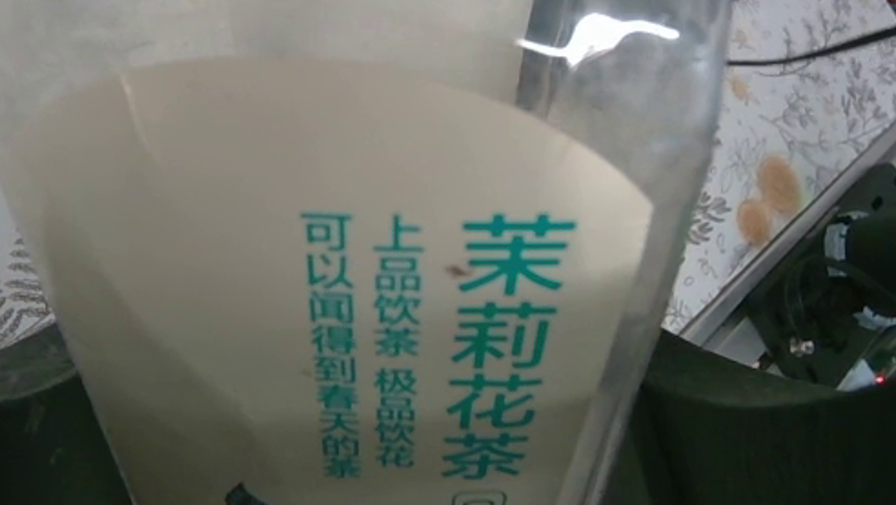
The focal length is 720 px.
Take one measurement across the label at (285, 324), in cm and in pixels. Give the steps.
Physical size: about 5.5 cm
Edges: (62, 324), (618, 324)
Apparent size = 618 - 62 = 556 px
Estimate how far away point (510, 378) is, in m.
0.07
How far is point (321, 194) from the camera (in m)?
0.06
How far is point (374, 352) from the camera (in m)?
0.07
